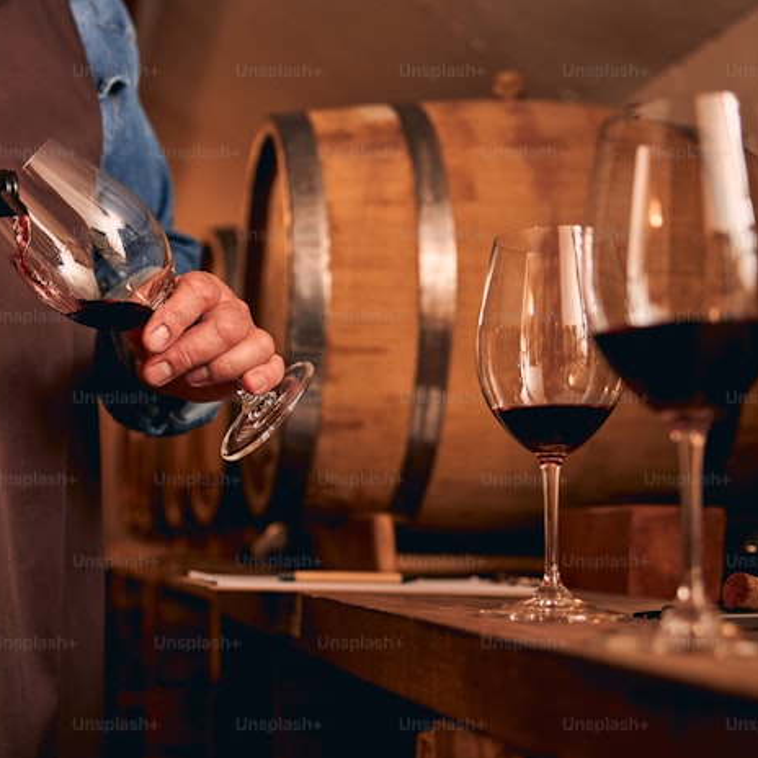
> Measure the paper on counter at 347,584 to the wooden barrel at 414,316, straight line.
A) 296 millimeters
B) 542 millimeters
A
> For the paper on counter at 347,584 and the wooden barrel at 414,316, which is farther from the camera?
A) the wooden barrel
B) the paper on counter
A
